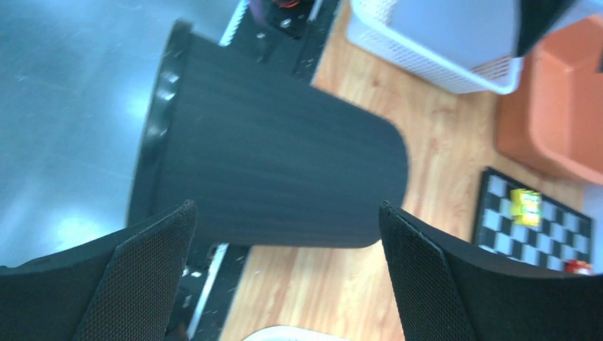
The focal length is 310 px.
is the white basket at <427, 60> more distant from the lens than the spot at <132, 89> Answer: Yes.
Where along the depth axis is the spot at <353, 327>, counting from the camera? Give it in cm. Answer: Its depth is about 48.4 cm.
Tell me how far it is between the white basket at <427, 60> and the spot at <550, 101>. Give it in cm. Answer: About 43.4 cm apart.
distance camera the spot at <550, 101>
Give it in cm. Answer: 72.7 cm.
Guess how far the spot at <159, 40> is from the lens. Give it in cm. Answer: It's about 46.8 cm away.
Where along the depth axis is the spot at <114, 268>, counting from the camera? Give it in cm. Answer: Roughly 8.5 cm from the viewpoint.
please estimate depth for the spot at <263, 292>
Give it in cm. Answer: I'd say 45.2 cm.
